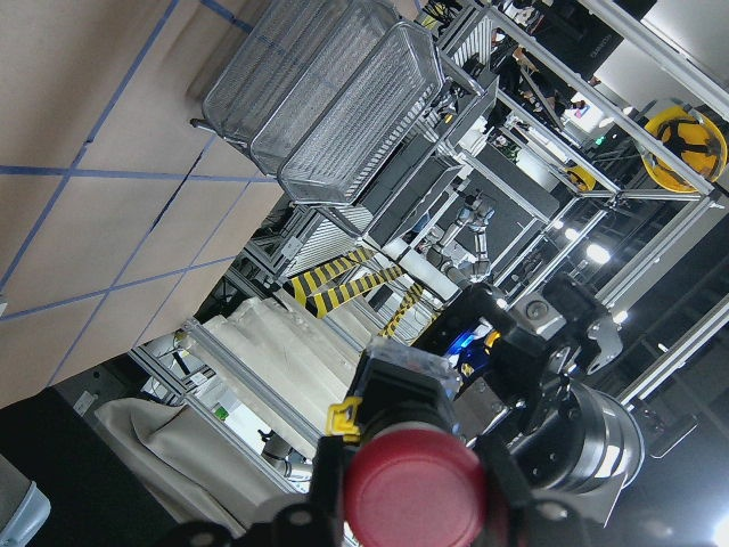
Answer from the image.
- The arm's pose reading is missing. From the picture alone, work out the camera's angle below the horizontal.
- About 4°
